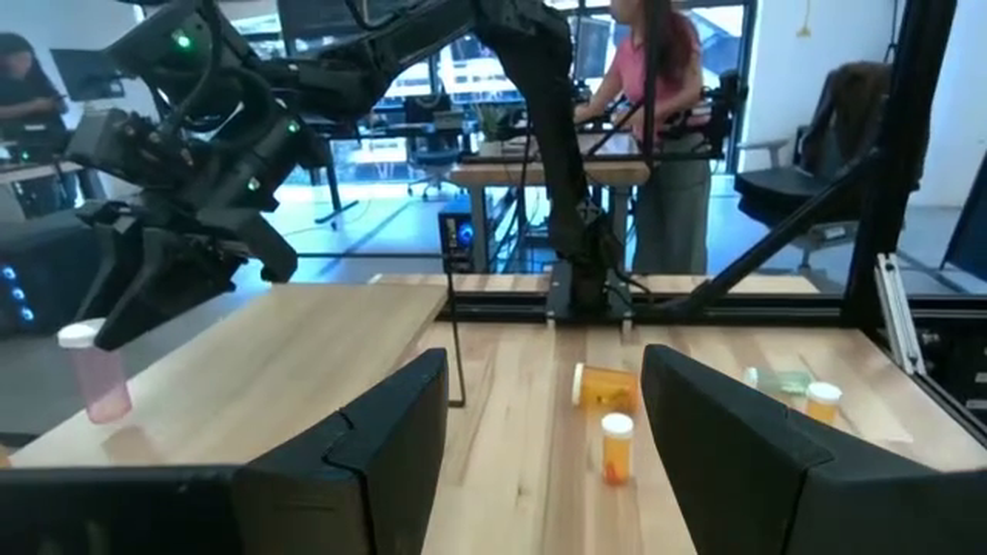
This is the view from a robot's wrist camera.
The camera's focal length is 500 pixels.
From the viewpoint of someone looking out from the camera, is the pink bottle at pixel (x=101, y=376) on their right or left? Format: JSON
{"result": "left"}
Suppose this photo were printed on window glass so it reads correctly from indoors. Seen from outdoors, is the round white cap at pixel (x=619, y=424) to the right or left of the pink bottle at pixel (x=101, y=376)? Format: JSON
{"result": "left"}
